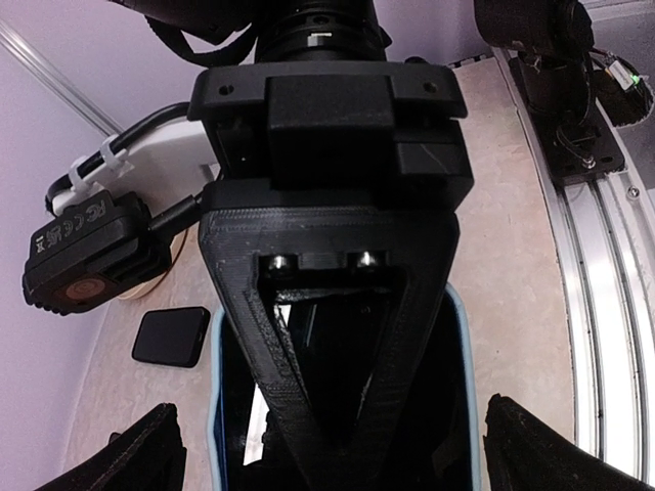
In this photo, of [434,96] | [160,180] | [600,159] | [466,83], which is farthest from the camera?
[466,83]

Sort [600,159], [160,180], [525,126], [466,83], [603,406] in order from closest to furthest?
[160,180] → [603,406] → [600,159] → [525,126] → [466,83]

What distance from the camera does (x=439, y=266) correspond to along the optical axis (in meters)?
0.085

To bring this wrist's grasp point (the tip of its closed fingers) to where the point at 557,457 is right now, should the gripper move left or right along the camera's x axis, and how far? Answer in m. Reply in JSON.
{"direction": "right", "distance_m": 0.048}

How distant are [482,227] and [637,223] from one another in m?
0.129

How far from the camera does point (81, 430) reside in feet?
1.472

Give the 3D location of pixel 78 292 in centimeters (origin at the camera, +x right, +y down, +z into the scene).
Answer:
(-8.7, 1.6, 10.5)

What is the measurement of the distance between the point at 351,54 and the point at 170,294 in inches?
18.26

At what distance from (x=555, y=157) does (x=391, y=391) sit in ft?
0.900

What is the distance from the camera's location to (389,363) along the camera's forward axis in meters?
0.083

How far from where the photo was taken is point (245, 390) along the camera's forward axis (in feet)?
0.294

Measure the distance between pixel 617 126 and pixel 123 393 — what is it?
2.183ft

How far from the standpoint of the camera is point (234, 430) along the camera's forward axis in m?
0.086

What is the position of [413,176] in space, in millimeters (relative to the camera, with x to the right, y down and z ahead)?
(18, -15, 75)

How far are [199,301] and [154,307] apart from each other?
0.373 ft

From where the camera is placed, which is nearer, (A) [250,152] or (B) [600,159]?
(A) [250,152]

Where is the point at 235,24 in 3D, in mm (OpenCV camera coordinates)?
(-36, -86, 118)

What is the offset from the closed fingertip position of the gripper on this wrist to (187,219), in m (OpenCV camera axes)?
(-0.048, -0.060, 0.020)

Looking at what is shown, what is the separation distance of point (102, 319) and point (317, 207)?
710mm

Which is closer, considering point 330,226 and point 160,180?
point 330,226

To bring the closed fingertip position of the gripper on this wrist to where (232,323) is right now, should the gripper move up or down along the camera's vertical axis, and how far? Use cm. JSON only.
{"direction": "up", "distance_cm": 3.2}

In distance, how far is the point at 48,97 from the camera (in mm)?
554

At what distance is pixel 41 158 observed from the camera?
0.539m

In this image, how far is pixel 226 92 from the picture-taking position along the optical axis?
72 millimetres

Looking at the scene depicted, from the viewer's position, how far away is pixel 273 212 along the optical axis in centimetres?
8.5

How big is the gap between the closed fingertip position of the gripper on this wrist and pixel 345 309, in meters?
0.034
